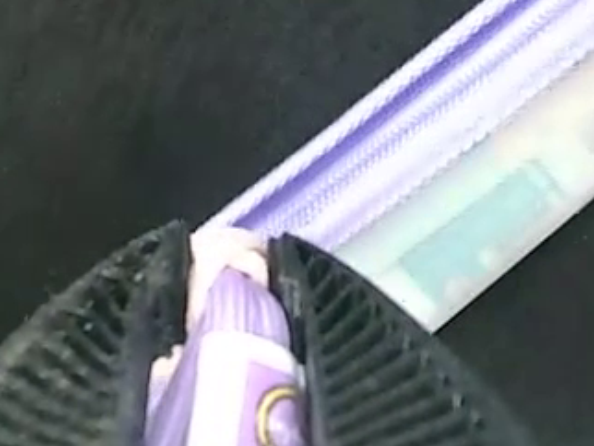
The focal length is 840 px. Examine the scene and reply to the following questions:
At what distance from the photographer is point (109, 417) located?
3.81 inches

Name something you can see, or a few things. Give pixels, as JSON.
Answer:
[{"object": "pouch", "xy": [561, 82]}]

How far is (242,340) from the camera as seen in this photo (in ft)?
0.37

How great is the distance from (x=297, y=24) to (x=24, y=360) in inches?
6.56

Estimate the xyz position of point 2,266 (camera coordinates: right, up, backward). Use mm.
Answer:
(-91, -13, -257)

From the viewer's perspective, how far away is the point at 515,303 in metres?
0.27

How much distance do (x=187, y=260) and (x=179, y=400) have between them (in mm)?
29

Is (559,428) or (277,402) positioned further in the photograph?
(559,428)

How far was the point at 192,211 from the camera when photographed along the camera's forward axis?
25.7 cm

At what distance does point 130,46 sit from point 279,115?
0.05m

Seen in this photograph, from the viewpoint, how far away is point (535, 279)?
0.27 metres

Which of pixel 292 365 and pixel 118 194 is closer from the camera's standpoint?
pixel 292 365

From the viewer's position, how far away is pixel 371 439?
95 millimetres

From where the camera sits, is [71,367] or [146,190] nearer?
[71,367]

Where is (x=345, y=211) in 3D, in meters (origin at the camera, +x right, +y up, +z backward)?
(0.010, 0.002, -0.164)

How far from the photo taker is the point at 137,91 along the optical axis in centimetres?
24.7

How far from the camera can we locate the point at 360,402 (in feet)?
0.33

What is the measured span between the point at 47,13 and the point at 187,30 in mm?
42
